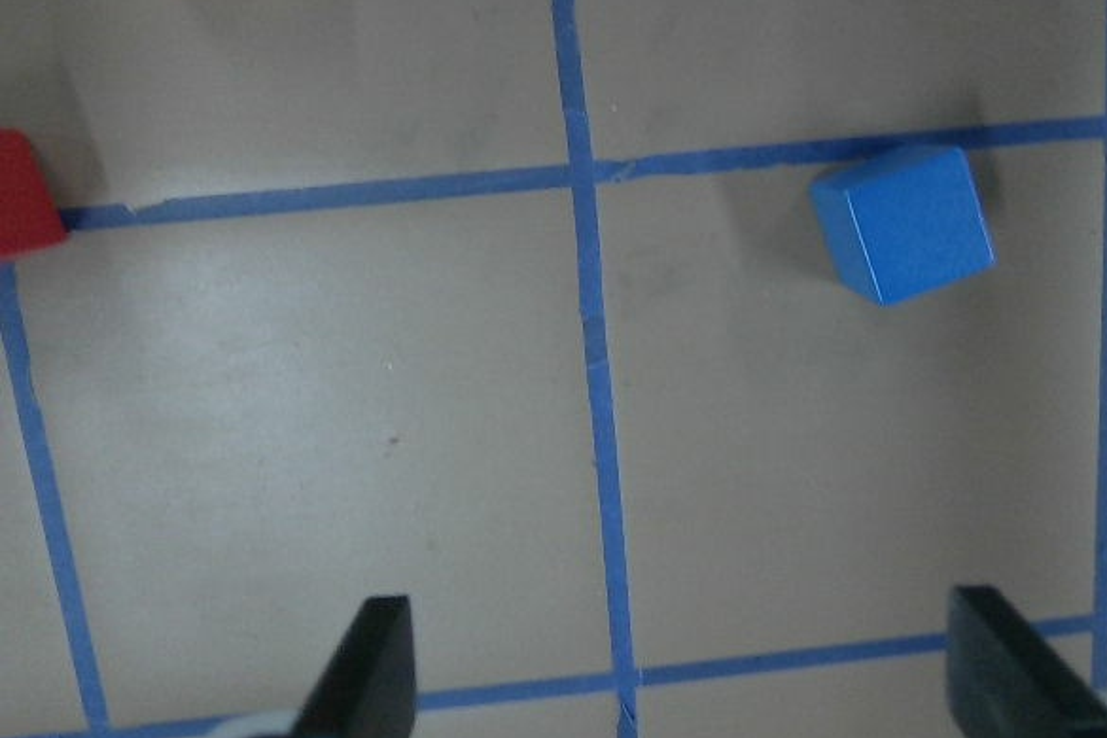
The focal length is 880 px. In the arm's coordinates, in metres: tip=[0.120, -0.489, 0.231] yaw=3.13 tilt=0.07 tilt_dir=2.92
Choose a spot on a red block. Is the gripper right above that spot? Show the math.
Red block: pixel (31, 226)
Where the gripper would land: (603, 359)
Offset right in the picture ≈ -0.226 m
Offset up in the picture ≈ 0.066 m
Picture right, in the arm's axes = (cos(yaw), sin(yaw)) = (cos(3.13), sin(3.13)) = (-1.000, 0.012)
Picture up, in the arm's axes = (-sin(yaw), cos(yaw)) = (-0.012, -1.000)
Move = offset right × picture right + offset up × picture up = -0.226 × (-1.000, 0.012) + 0.066 × (-0.012, -1.000) = (0.225, -0.069) m
Target = tip + move = (0.120, -0.489) + (0.225, -0.069) = (0.345, -0.558) m
Length of the move = √(0.225² + (-0.069)²) = 0.235 m
Lined up (within 0.02 m)? 0.235 ≥ 0.02, so no
